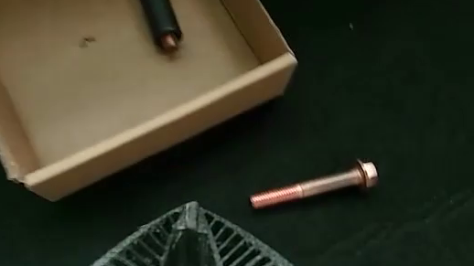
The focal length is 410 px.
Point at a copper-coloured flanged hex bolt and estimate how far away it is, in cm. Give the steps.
Location: (362, 175)
Endpoints: (256, 194), (376, 171)
Apparent size = sqrt((376 - 256)**2 + (194 - 171)**2) = 122 px
True size ~ 6.3 cm
Depth = focal length * true size / apparent size = 410 * 6.3 / 122 = 21.2 cm
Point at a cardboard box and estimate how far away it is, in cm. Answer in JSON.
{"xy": [80, 99], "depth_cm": 22.4}
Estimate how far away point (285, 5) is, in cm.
26.5
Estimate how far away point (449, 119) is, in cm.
24.9
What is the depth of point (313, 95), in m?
0.246
